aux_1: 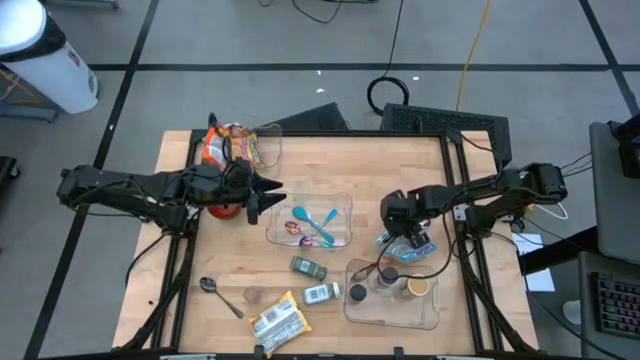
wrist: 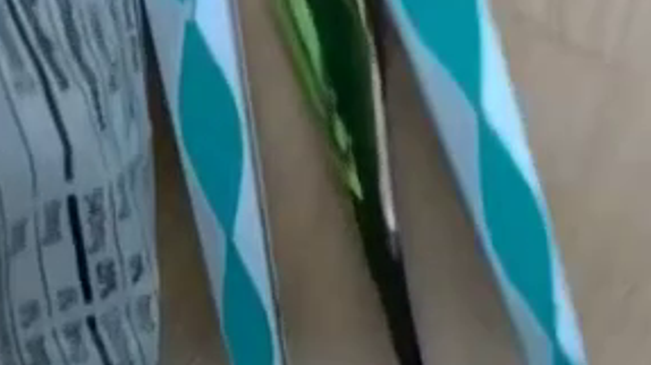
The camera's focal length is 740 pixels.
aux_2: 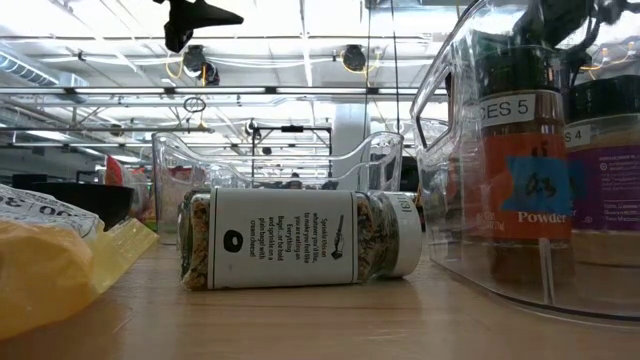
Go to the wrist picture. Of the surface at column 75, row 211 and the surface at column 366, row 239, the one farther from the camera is the surface at column 366, row 239.
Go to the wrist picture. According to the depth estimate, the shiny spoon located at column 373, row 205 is 11 cm from the camera.
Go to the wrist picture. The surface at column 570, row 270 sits 11 cm from the camera.
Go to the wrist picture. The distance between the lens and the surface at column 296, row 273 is 11 cm.
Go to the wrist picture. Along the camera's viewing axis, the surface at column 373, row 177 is 11 cm out.
